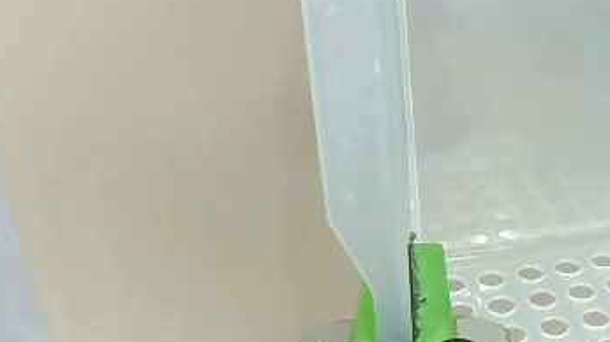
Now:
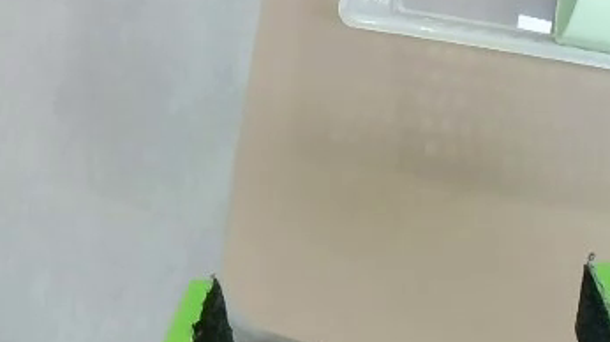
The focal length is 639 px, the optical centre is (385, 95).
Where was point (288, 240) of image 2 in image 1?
[94, 333]
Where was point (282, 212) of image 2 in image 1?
[79, 308]
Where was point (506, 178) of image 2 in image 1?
[276, 269]
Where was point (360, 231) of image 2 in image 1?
[151, 325]
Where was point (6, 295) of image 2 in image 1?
[25, 275]
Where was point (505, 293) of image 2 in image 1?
out of view
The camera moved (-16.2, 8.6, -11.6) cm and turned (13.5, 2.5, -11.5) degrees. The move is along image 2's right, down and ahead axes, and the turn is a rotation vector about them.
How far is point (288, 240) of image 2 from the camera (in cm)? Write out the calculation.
Same point in image 1: (94, 333)
Lens distortion: too large to triangulate
Depth ~ 41.6 cm
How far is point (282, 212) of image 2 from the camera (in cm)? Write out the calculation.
Same point in image 1: (79, 308)
Lens distortion: too large to triangulate
Depth ~ 41.6 cm
